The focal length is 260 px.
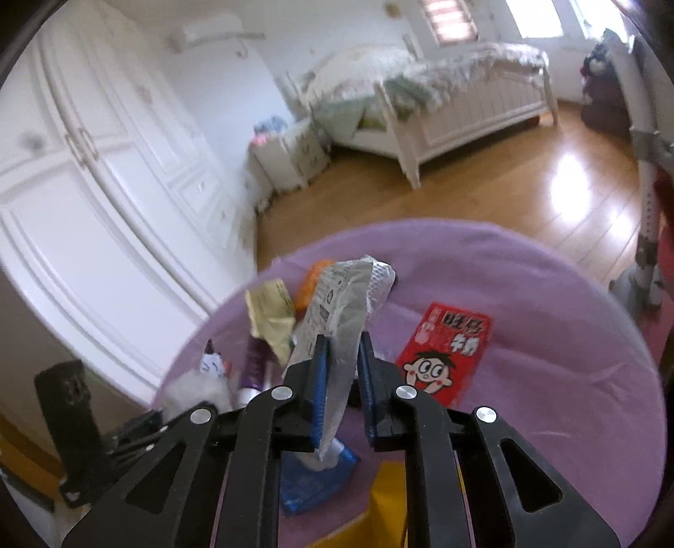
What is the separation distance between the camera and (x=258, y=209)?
2.432m

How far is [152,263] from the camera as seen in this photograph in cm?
59.0

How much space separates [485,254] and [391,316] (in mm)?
112

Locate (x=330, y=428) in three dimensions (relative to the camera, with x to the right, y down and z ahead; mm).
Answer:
(-4, 71, 112)

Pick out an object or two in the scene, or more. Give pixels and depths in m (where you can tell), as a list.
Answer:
- yellow wrapper (392, 506)
- blue wrapper (316, 476): 0.140 m
- pale crumpled wrapper (270, 316)
- purple tube (253, 363)
- silvery-white printed packet (341, 312): 0.122 m

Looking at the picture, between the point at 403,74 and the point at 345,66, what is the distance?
6.315 feet

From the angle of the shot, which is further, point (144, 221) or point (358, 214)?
point (358, 214)

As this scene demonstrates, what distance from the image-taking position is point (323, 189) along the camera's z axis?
223.5 cm

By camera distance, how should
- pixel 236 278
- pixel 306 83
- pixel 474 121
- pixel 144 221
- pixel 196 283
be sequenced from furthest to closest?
pixel 306 83
pixel 474 121
pixel 236 278
pixel 196 283
pixel 144 221

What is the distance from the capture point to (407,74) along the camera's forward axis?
1160mm

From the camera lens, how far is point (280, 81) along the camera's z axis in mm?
2402

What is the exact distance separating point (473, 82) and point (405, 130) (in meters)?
0.668

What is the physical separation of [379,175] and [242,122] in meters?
1.607

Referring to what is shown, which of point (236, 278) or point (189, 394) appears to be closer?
point (189, 394)

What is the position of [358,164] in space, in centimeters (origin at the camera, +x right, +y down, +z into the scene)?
(18.6, -111.6, 231.3)

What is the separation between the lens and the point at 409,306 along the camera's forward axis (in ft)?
0.789

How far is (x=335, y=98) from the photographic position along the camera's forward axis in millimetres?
2387

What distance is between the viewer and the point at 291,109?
2634 mm
